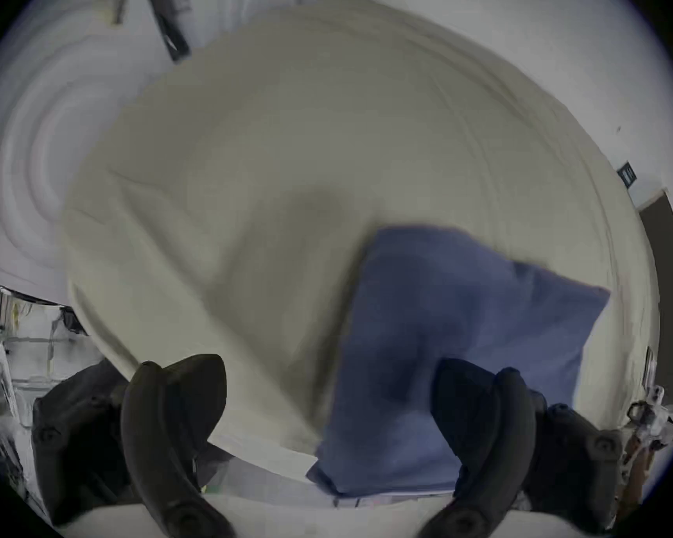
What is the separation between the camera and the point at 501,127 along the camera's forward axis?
207mm

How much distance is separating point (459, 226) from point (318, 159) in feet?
0.445

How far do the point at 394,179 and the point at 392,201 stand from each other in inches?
0.80

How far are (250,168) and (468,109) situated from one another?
0.918ft

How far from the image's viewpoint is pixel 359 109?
185 mm

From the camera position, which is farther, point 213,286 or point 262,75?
point 262,75

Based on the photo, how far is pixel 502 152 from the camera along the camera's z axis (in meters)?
0.195

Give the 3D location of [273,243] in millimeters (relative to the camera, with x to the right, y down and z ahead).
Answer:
(-49, -20, 168)

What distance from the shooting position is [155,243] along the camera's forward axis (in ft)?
0.530

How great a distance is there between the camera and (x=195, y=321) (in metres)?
0.160

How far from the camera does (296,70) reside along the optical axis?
19.4 cm

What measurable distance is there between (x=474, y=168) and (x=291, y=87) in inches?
8.53

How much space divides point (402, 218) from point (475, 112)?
0.700 feet

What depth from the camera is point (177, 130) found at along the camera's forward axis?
0.178 meters

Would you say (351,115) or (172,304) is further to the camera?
(351,115)

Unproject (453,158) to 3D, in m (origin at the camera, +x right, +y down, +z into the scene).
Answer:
(0.116, -0.108, 0.182)

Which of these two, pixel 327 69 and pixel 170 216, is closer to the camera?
pixel 170 216

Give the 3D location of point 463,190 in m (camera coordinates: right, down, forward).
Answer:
(0.118, -0.071, 0.175)

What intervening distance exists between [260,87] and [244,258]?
0.205 metres

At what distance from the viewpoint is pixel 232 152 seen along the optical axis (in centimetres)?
17.6

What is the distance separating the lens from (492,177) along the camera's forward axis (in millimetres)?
183
